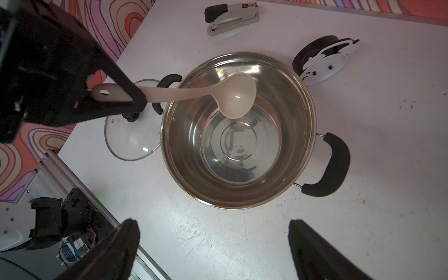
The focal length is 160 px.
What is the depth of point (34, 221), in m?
0.32
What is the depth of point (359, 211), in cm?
28.0
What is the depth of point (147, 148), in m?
0.44
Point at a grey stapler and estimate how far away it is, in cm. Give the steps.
Location: (226, 16)
Edges: (206, 21), (258, 11)
Span in the image = sqrt((258 - 206)^2 + (21 - 11)^2) = 53 px
Actual span: about 14.6 cm
Distance from the camera = focal length * actual span / span in the image = 160 * 14.6 / 53 = 44.1 cm
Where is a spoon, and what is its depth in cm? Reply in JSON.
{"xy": [234, 92], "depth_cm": 32.9}
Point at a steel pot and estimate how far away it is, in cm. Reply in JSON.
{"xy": [234, 162], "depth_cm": 37.0}
